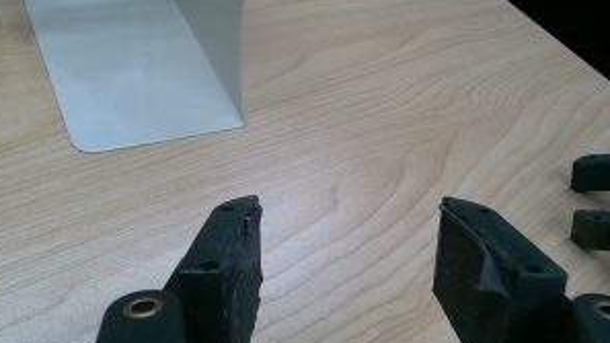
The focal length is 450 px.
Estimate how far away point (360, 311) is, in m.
0.192
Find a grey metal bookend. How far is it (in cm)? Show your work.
Position in the image: (138, 42)
Endpoints: (47, 70), (239, 35)
Size in the image = sqrt((239 - 47)^2 + (70 - 35)^2) = 195 px
Real size: about 10.0 cm
Depth = focal length * real size / size in the image = 450 * 10.0 / 195 = 23.1 cm
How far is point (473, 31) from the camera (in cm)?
38.6
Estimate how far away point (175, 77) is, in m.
0.247
